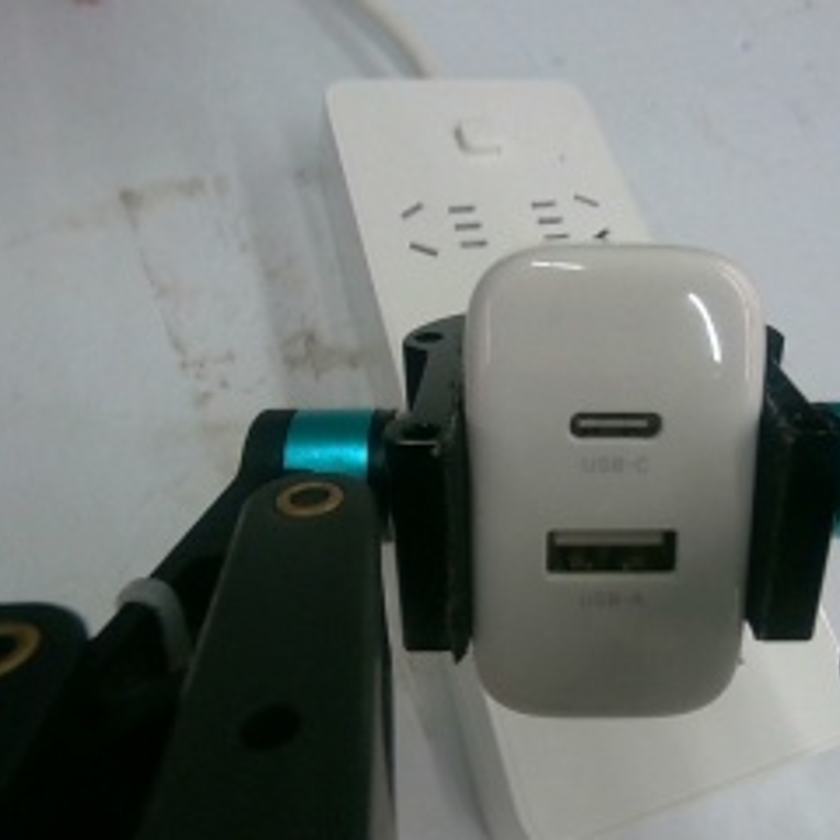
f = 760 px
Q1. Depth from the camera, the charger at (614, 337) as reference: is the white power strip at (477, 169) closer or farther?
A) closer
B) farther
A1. B) farther

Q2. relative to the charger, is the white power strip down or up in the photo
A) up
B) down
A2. A) up

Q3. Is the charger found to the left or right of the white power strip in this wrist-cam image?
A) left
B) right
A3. B) right

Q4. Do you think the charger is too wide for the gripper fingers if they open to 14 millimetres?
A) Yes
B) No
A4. A) Yes

